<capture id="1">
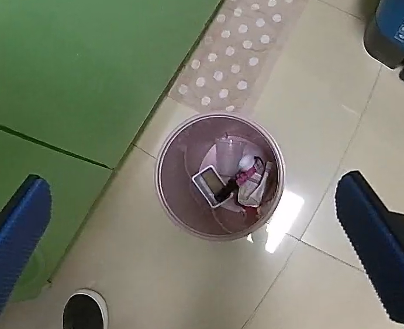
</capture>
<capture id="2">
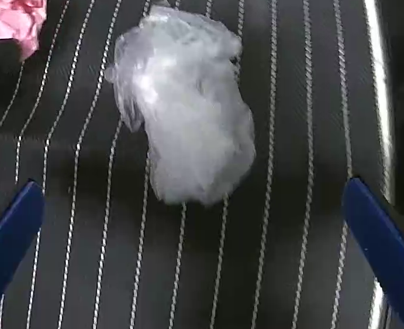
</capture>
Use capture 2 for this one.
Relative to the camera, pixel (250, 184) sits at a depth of 18.2cm.
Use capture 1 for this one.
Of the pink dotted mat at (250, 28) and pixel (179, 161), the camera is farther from the pink dotted mat at (250, 28).
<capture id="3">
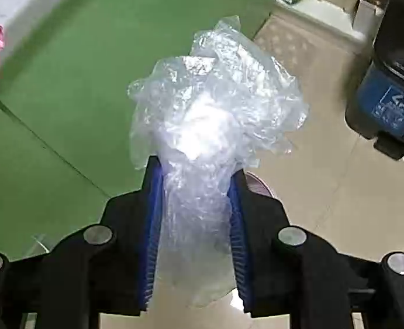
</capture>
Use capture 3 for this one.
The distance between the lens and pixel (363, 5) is 95.2cm.
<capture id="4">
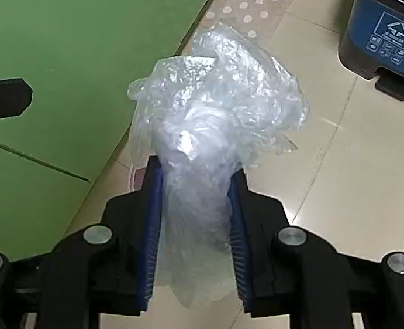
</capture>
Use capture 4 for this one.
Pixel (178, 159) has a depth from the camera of 11.5cm.
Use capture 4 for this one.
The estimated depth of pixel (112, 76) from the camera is 69.2cm.
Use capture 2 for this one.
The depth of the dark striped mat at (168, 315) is 17.4cm.
